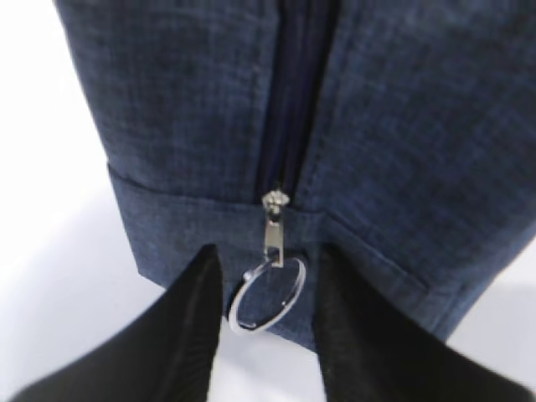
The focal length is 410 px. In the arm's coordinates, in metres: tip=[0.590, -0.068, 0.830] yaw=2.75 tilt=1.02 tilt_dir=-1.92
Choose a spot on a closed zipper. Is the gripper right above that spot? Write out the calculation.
Closed zipper: at (289, 93)
Spot straight below the gripper: (266, 272)
Gap right in the picture ≈ 0.008 m
Gap up in the picture ≈ 0.014 m
Picture right, in the arm's axes = (cos(yaw), sin(yaw)) = (cos(2.75), sin(2.75)) = (-0.924, 0.382)
Picture up, in the arm's axes = (-sin(yaw), cos(yaw)) = (-0.382, -0.924)
Move = gap right · picture right + gap up · picture up = 0.008 · (-0.924, 0.382) + 0.014 · (-0.382, -0.924) = (-0.013, -0.010) m
New position = tip + move = (0.590, -0.068) + (-0.013, -0.010) = (0.577, -0.078) m
Length of the move = √((-0.013)² + (-0.010)²) = 0.016 m
Lined up (within 0.02 m)? 0.016 < 0.02, so yes
